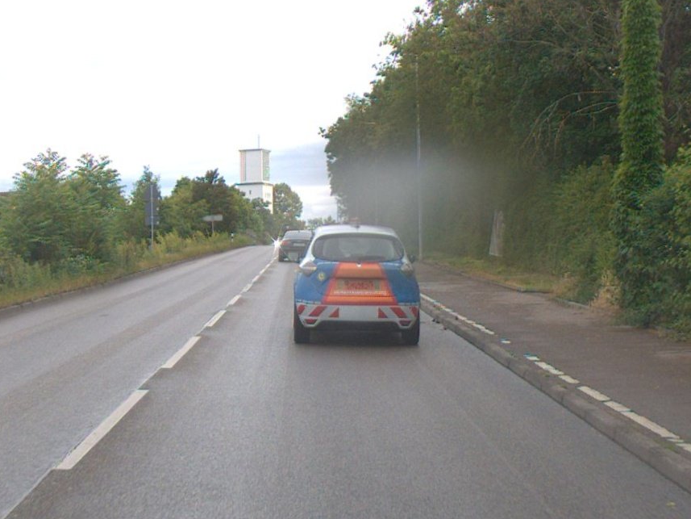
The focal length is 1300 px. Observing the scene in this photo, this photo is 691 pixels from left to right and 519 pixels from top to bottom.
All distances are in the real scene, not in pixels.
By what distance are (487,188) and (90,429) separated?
38.2 metres

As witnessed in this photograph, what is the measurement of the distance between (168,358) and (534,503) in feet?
28.1

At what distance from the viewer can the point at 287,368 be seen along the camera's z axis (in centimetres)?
1436

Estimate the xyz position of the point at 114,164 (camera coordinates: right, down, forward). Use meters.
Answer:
(-7.07, -2.79, 39.74)

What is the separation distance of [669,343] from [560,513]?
904 cm

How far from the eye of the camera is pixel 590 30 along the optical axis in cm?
3439

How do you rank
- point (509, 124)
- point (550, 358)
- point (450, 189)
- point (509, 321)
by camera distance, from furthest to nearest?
1. point (450, 189)
2. point (509, 124)
3. point (509, 321)
4. point (550, 358)

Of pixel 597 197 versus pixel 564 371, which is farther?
pixel 597 197

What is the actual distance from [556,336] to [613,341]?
3.73 feet

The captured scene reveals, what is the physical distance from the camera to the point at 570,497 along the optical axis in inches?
298

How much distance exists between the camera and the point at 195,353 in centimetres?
1583

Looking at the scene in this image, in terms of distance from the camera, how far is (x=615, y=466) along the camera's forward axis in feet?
28.3

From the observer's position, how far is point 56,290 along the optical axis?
28406 mm

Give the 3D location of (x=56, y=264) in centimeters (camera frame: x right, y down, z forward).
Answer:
(-729, 12, 3267)

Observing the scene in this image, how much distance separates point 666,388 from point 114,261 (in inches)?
1234

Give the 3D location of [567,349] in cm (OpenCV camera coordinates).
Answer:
(261, 101, 1545)

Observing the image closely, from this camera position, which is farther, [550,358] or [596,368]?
[550,358]

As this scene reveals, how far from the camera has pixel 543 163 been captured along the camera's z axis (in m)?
35.7

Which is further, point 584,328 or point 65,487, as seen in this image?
point 584,328

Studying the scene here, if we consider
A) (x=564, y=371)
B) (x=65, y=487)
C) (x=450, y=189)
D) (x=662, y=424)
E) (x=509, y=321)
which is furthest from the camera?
(x=450, y=189)

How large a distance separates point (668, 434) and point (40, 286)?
65.9ft

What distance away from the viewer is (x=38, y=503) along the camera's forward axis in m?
7.14

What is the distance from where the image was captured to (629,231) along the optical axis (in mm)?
18748
